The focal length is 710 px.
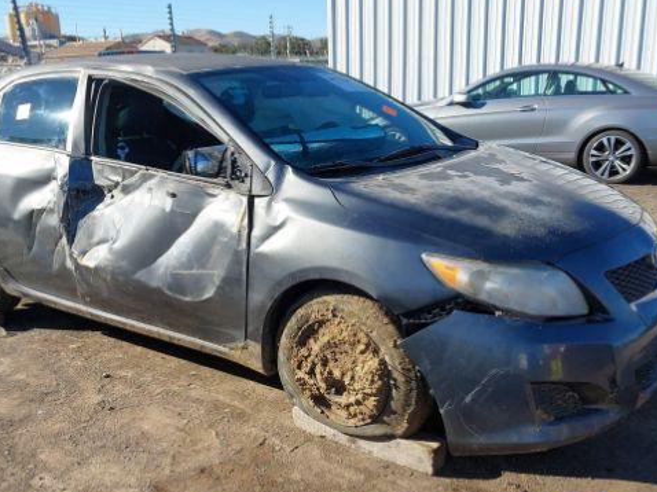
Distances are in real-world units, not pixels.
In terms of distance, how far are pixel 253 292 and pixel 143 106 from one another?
127 cm

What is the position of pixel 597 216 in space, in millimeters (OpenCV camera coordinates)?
(1120, -122, 3031)

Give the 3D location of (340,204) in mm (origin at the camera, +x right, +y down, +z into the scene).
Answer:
(47, -172, 2946)

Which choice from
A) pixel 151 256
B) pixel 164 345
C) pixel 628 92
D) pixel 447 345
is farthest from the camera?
pixel 628 92

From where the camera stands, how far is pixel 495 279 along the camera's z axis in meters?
2.62

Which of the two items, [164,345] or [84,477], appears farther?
[164,345]

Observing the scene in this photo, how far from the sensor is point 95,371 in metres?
3.95

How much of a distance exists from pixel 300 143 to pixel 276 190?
0.40m

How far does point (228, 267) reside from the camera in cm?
320

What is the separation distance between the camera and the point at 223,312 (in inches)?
129

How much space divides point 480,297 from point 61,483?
6.14 ft

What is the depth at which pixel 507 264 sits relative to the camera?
8.66 ft

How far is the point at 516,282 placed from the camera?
2.61m

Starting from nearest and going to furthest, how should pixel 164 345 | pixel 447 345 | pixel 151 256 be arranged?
1. pixel 447 345
2. pixel 151 256
3. pixel 164 345

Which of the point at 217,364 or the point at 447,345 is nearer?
the point at 447,345

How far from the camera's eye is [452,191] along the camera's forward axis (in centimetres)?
308

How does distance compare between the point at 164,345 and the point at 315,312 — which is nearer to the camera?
the point at 315,312

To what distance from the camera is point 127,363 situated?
404 cm

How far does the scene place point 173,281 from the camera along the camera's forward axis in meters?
3.39

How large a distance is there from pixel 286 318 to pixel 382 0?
11259 millimetres

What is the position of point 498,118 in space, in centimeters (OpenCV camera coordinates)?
(211, -158, 902)

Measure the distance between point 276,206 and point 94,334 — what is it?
2.05 m

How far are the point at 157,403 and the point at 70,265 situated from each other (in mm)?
926
